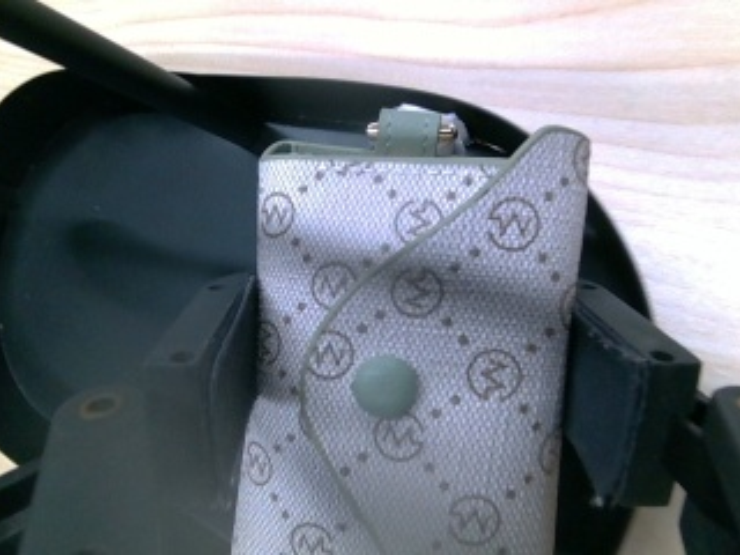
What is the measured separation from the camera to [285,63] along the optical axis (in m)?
0.19

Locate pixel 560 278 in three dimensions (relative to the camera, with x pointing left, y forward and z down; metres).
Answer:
(-0.027, 0.073, 0.000)

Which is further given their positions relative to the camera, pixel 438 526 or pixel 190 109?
pixel 190 109

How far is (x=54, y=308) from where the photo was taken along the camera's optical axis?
22.7 centimetres

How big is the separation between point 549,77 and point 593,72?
1.1cm

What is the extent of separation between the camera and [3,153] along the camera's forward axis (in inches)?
9.06

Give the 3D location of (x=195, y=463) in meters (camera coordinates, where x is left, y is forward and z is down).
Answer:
(0.024, 0.068, 0.026)

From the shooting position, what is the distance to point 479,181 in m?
0.07

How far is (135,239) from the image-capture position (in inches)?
8.16

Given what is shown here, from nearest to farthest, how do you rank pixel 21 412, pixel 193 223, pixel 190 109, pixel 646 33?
pixel 646 33
pixel 190 109
pixel 193 223
pixel 21 412

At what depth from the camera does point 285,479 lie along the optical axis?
3.20 inches

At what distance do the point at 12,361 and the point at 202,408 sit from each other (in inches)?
9.03

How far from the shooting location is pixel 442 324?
2.88 inches

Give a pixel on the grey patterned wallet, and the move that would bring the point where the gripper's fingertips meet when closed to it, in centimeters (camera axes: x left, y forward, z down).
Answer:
(417,348), offset (-0.2, -3.9, 0.4)

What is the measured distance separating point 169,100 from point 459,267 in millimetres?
118

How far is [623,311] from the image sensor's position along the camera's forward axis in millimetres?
84

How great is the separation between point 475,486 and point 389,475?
0.01 meters

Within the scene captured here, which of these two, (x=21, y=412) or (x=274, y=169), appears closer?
(x=274, y=169)
